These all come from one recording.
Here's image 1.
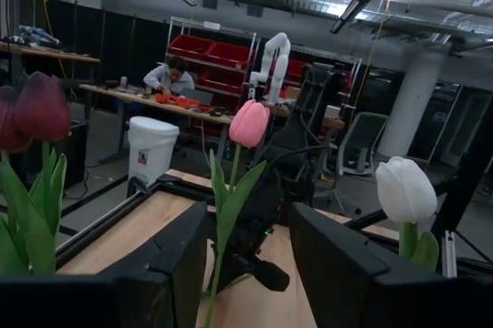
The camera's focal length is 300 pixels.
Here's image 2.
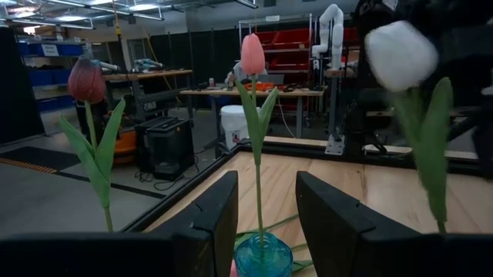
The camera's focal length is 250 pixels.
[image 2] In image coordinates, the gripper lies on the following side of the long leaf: right.
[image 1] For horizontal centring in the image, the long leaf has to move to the right.
